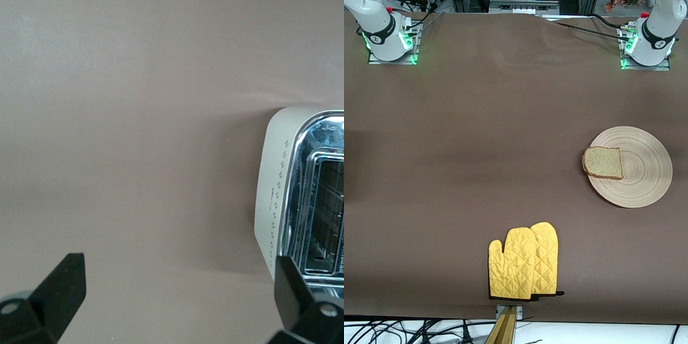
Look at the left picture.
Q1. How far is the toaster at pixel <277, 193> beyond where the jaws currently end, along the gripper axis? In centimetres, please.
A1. Roughly 23.9 cm

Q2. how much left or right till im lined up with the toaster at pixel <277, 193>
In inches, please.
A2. Right by 4.1 in

